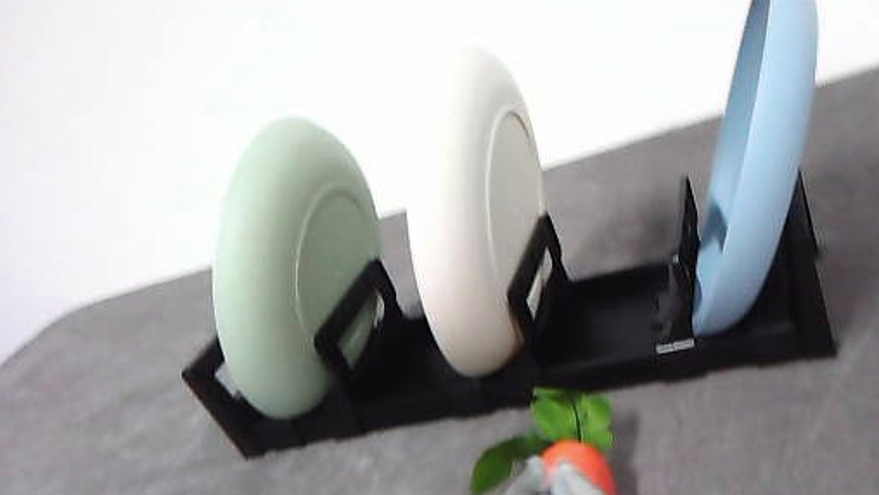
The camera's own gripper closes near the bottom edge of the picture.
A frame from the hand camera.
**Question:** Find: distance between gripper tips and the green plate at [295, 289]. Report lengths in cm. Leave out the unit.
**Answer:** 37

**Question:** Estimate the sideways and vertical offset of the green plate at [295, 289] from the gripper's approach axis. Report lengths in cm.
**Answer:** left: 15; down: 7

